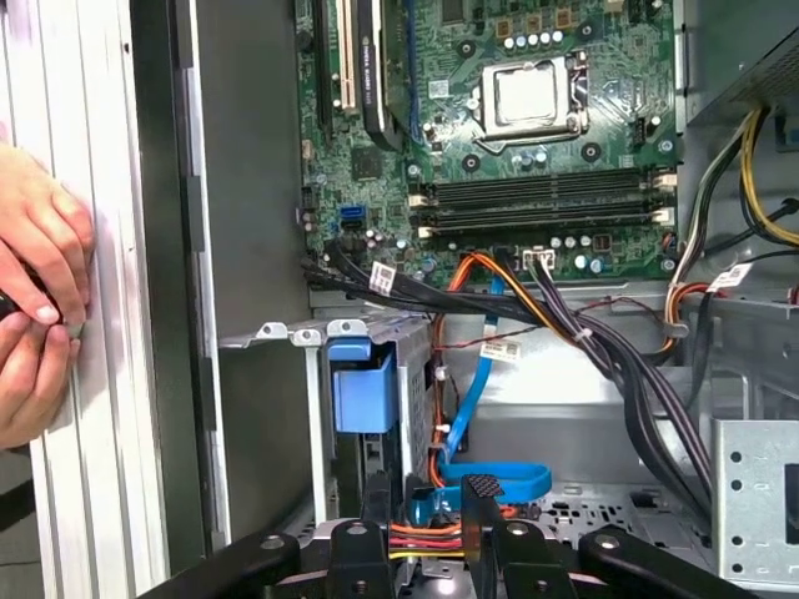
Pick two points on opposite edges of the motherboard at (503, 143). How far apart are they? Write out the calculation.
Physical span ≈ 24.4 cm
Edge pixels: (302, 143), (678, 143)
Span in the image = 678 - 302 = 376 px
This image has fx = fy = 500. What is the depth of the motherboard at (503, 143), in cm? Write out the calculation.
Depth = focal length * physical span / span in the image = 500 * 24.4 / 376 = 32.4 cm
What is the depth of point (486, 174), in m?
0.326
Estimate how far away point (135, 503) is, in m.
0.428
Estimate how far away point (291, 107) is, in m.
0.342
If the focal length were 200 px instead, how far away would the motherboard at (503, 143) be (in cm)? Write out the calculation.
Depth = focal length * physical span / span in the image = 200 * 24.4 / 376 = 13.0 cm
